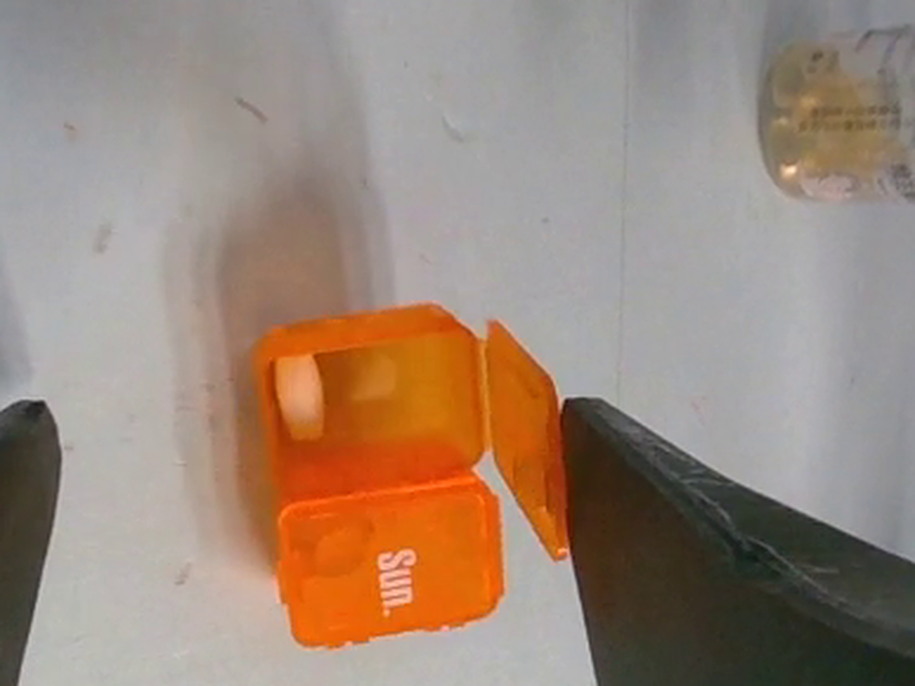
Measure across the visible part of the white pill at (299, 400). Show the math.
Physical span ≈ 1.5 cm
Edges: (299, 356), (299, 441)
Span in the image = 441 − 356 = 85 px
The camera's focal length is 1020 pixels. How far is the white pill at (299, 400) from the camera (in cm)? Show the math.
Depth = focal length × physical span / span in the image = 1020 × 1.5 / 85 = 18.0 cm
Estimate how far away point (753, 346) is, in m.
0.32
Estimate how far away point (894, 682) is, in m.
0.06
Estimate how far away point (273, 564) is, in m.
0.20
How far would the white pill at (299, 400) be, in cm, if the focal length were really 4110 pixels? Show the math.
Depth = focal length × physical span / span in the image = 4110 × 1.5 / 85 = 72.5 cm
